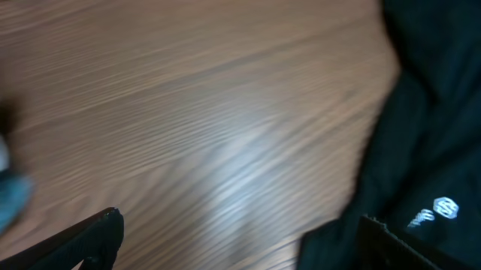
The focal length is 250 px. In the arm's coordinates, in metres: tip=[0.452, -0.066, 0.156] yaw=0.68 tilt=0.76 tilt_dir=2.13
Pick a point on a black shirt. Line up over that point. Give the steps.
Black shirt: at (435, 112)
Where the gripper would land: (220, 214)
Error right in the picture: about 0.270 m
Error up in the picture: about 0.126 m
Picture right, in the arm's axes = (cos(yaw), sin(yaw)) = (cos(0.68), sin(0.68)) = (0.778, 0.629)
Picture up, in the arm's axes = (-sin(yaw), cos(yaw)) = (-0.629, 0.778)
Move = error right * picture right + error up * picture up = 0.270 * (0.778, 0.629) + 0.126 * (-0.629, 0.778) = (0.131, 0.268) m
Goal = tip + move = (0.452, -0.066) + (0.131, 0.268) = (0.583, 0.202) m
Length of the move = sqrt(0.131^2 + 0.268^2) = 0.298 m
Already lined up (within 0.02 m)? 0.298 >= 0.02, so no
